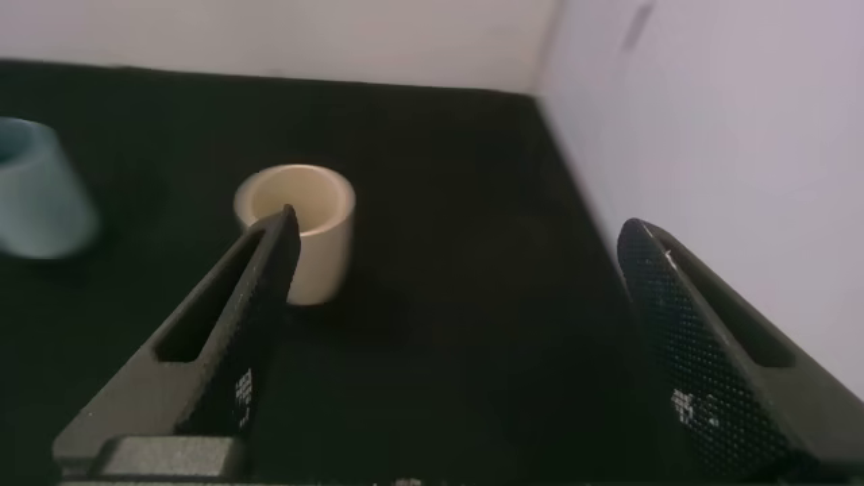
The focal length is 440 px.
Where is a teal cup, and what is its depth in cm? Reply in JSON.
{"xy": [38, 188], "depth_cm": 34.5}
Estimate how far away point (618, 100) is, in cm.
49.2
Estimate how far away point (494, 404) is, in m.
0.352
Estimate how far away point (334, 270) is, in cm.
36.7
